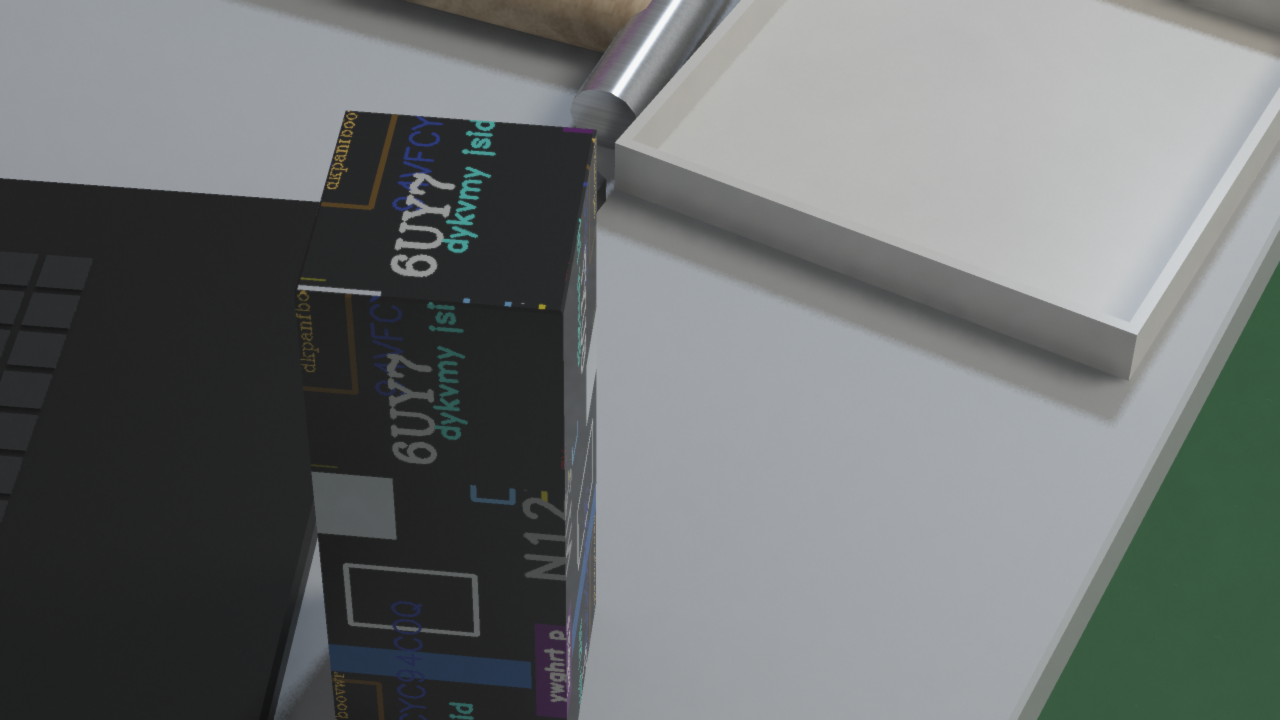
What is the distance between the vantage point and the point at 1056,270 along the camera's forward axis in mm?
1002

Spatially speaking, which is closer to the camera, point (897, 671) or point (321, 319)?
point (321, 319)

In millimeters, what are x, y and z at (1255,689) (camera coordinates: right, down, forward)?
(423, 226, 1982)

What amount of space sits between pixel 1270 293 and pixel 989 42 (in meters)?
1.234

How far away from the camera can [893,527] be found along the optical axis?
0.918 m

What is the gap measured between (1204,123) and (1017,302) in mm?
139

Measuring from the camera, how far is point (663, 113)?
40.91 inches

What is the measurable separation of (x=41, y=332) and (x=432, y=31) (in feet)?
0.713

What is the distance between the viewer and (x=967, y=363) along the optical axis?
3.189 feet

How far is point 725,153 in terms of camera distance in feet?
3.428

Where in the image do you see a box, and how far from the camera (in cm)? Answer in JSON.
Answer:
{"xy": [454, 415], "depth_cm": 73.8}

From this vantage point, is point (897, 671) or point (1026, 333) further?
point (1026, 333)

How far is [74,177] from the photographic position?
1036 mm

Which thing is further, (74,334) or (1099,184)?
(1099,184)

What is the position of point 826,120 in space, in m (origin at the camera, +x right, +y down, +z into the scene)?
(0.068, -0.088, 1.059)

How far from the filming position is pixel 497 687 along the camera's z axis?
812mm

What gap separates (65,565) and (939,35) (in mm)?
404

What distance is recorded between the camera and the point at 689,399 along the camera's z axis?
95.8cm
